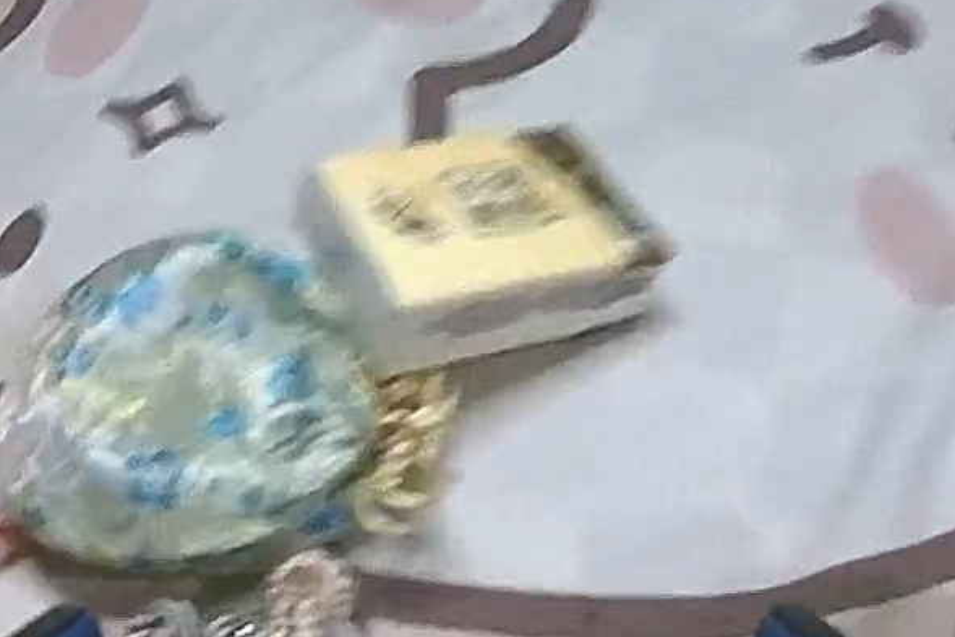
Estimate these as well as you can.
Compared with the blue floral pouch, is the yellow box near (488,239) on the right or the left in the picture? right
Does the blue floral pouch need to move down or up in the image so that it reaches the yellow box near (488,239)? up
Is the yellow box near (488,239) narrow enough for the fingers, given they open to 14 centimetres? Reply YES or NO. YES
